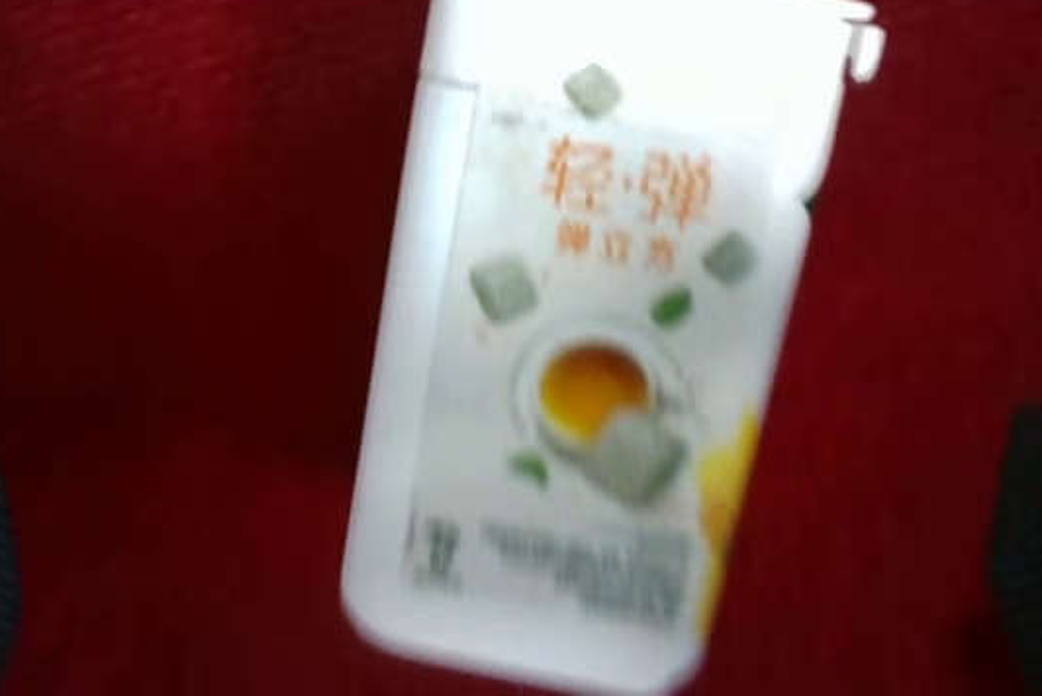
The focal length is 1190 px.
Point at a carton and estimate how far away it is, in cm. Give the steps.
Pixel: (598, 324)
Opposite edges: (384, 291), (779, 355)
Size in the image = √((779 - 384)² + (355 - 291)²) = 400 px
True size ≈ 4.1 cm
Depth = focal length · true size / size in the image = 1190 · 4.1 / 400 = 12.2 cm
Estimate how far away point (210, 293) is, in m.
0.165
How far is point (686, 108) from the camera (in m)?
0.116
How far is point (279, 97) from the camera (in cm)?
15.8
